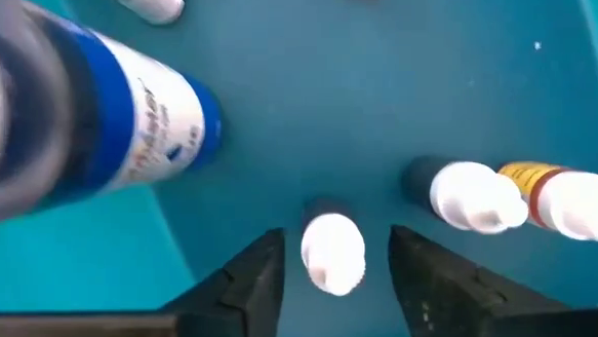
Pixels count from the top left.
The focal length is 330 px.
quick check: pixel x=282, y=316 or pixel x=162, y=108 closer to cam?
=> pixel x=162, y=108
Work out how far pixel x=373, y=182 is from the camera's viewpoint. Use mm. Just the number.
=> 124
depth of pixel x=254, y=103
Use mm. Just the number.
=> 123
what is distance of pixel x=7, y=233 to the camera
Use mm. Just the number.
=> 131
Straight-line distance, pixel x=162, y=108 to pixel x=282, y=316? Use mm. Just the number.
=> 92
